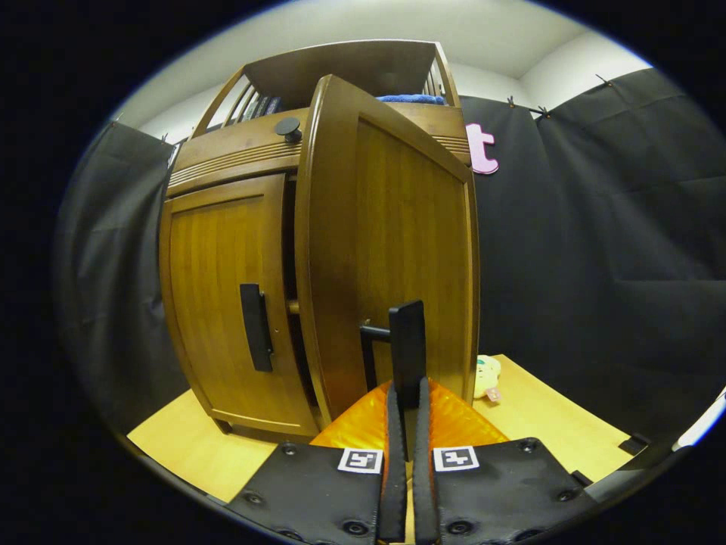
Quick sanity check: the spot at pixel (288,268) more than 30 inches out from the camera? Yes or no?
no
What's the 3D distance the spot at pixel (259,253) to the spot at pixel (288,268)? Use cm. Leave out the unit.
5.3
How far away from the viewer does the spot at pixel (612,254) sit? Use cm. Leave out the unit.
54.8
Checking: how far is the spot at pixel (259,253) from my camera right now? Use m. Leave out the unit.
0.350
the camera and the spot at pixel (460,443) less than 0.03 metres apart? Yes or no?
no
